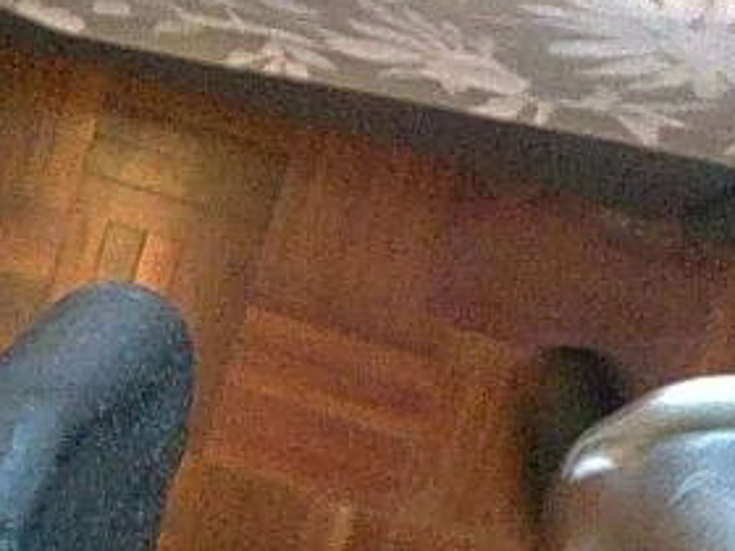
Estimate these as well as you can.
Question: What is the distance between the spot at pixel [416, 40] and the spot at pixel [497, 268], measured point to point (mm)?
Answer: 332 mm

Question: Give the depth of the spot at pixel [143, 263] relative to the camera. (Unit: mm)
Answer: 698 mm

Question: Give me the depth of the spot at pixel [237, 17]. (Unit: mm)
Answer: 372 mm

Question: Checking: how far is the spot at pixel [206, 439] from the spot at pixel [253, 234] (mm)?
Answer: 136 mm

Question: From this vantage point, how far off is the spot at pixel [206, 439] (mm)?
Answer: 693 mm

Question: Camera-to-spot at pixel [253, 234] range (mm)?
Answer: 687 mm

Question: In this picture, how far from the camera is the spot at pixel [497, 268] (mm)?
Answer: 667 mm

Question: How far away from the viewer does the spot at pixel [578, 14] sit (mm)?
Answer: 299 mm

